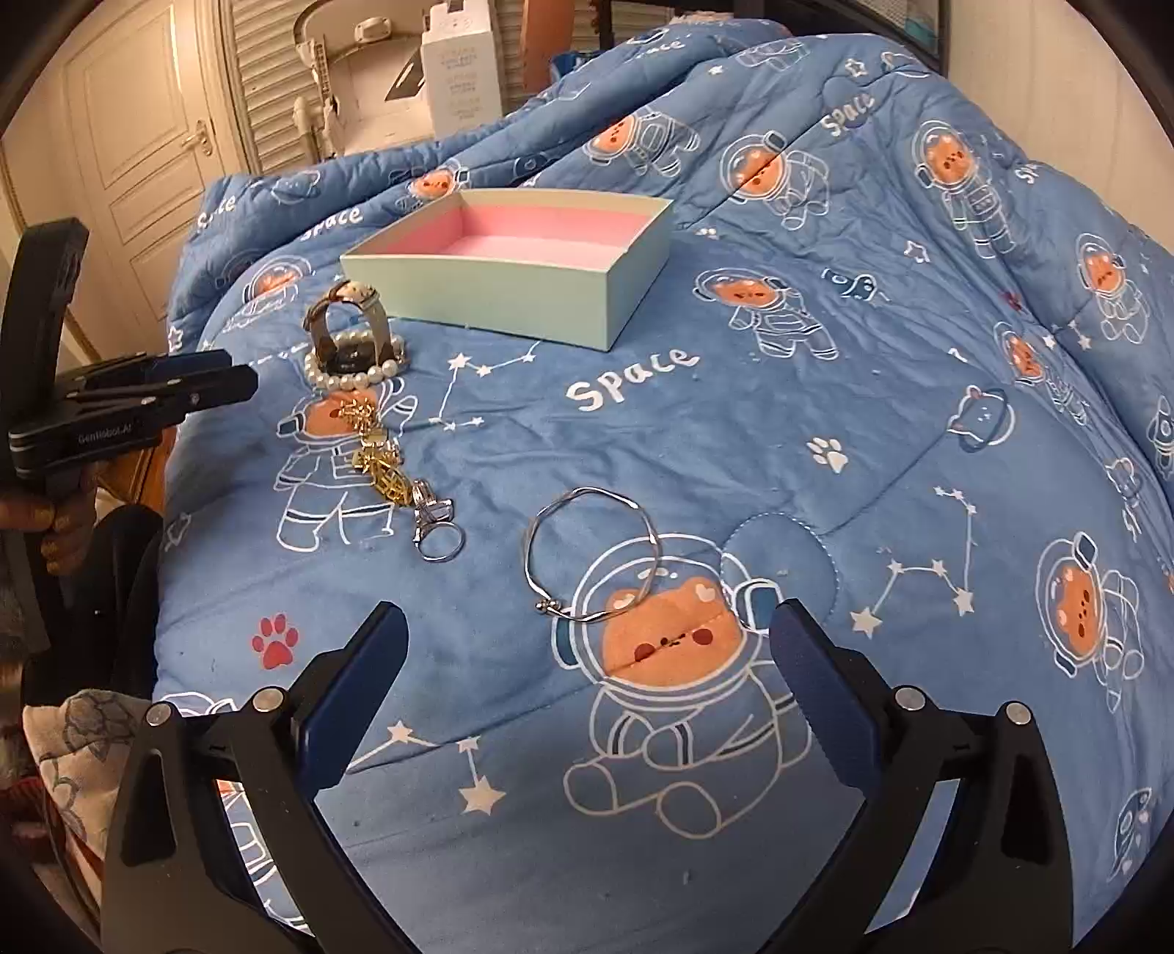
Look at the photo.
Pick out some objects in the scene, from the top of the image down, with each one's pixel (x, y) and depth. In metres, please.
1. light green box: [573, 267]; 0.207 m
2. pearl bracelet: [319, 379]; 0.228 m
3. silver bangle bracelet: [546, 604]; 0.149 m

